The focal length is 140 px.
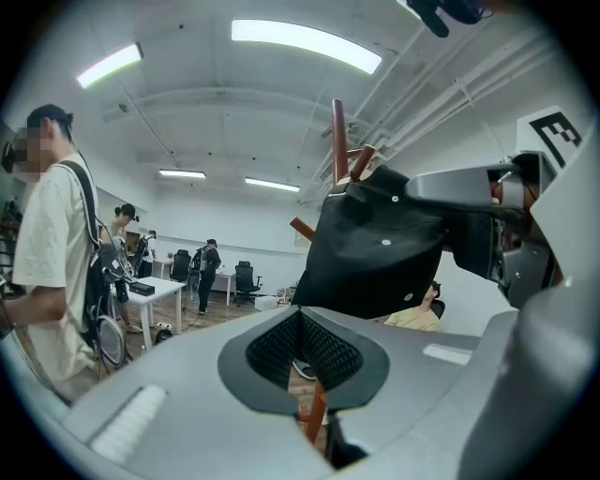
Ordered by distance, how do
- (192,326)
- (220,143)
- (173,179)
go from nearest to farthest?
(192,326) < (220,143) < (173,179)

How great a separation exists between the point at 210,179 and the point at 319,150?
3020mm

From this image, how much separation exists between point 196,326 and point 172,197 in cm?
370.9

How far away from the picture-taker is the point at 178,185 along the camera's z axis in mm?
3337

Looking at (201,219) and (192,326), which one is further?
(201,219)

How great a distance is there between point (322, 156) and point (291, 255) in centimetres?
291.4

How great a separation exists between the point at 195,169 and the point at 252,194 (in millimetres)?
1763

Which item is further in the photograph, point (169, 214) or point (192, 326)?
point (169, 214)

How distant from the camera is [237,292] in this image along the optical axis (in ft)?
11.75

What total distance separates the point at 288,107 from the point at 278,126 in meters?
0.42

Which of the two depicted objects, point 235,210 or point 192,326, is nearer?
point 192,326

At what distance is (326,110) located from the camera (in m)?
1.64

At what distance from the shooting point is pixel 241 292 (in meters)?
3.52

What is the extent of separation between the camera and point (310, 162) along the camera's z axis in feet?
9.93

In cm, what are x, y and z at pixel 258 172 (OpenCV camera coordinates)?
(-106.4, -169.4, 337.8)

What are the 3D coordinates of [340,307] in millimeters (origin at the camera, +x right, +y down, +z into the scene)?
(39, 67, 125)

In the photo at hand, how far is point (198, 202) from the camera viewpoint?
356.4cm

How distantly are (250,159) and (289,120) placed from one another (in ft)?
4.92

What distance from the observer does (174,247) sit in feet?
10.98

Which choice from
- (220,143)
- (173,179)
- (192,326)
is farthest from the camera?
(173,179)

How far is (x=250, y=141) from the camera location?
2.42 m

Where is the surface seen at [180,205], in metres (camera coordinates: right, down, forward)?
(-3.482, -0.963, 3.371)

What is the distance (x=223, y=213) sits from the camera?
380.3 centimetres
